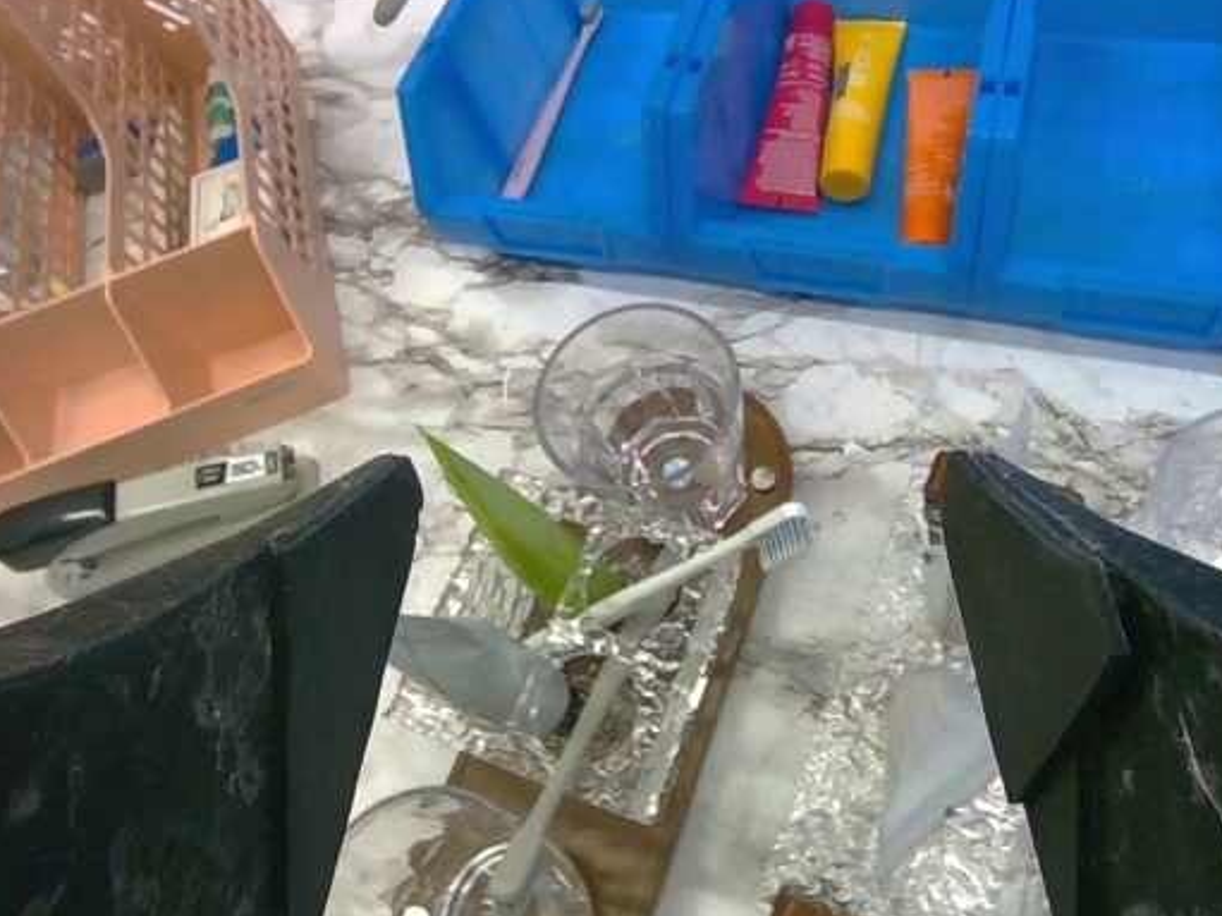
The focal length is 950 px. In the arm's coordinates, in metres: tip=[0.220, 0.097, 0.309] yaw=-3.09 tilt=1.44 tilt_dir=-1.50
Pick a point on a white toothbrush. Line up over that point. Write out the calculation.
White toothbrush: pixel (778, 534)
Spot straight below the gripper: (811, 739)
Error right in the image ≈ 0.001 m
Error up in the image ≈ 0.044 m
Image right, in the arm's axes = (cos(yaw), sin(yaw)) = (cos(-3.09), sin(-3.09)) = (-0.999, -0.052)
Image up, in the arm's axes = (-sin(yaw), cos(yaw)) = (0.052, -0.999)
Move = error right × image right + error up × image up = 0.001 × (-0.999, -0.052) + 0.044 × (0.052, -0.999) = (0.001, -0.044) m
Goal = tip + move = (0.220, 0.097) + (0.001, -0.044) = (0.221, 0.053) m
Length of the move = √(0.001² + (-0.044)²) = 0.044 m
Lined up to begin with (within 0.02 m)? 0.044 ≥ 0.02, so no
